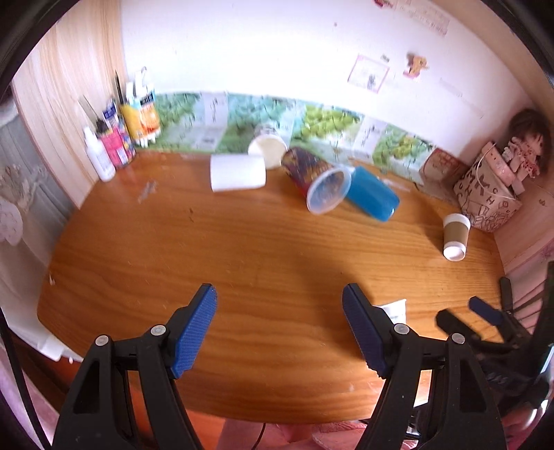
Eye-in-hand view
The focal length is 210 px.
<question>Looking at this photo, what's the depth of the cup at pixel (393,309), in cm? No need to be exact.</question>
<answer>Roughly 22 centimetres.</answer>
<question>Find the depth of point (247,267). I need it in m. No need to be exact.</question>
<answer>Close to 0.30 metres.</answer>
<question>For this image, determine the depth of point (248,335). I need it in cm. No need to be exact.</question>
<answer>Around 25 centimetres.</answer>
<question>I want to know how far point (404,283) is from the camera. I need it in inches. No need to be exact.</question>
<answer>Point (404,283) sits about 12 inches away.</answer>
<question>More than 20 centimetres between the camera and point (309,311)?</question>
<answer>Yes</answer>
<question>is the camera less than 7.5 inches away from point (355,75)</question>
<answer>No</answer>
